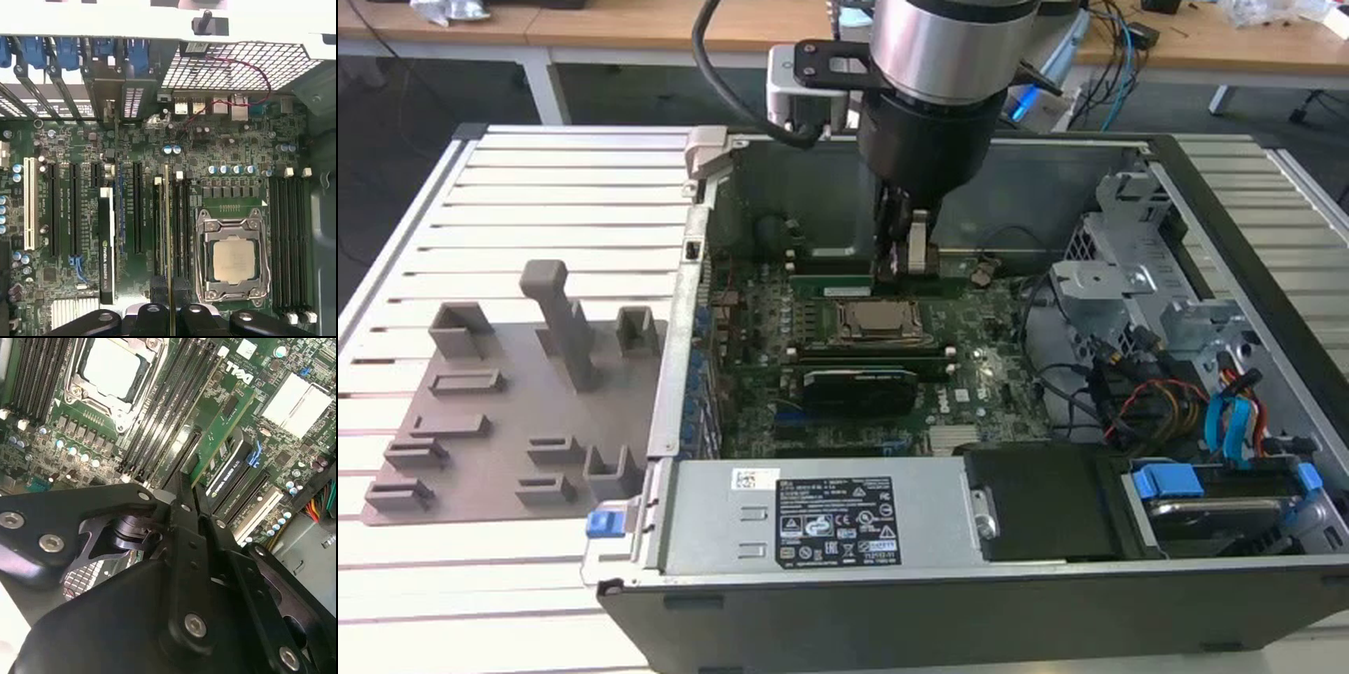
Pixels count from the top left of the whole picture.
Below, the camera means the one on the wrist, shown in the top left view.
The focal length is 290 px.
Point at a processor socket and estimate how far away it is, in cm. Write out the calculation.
Position in the image: (233, 259)
Endpoints: (233, 218), (233, 300)
Apparent size = 300 − 218 = 82 px
True size ≈ 8.2 cm
Depth = focal length × true size / apparent size = 290 × 8.2 / 82 = 29.0 cm
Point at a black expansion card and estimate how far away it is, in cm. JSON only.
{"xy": [106, 247], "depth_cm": 21.7}
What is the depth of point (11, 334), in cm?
27.0
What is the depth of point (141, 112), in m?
0.265
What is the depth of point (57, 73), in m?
0.179
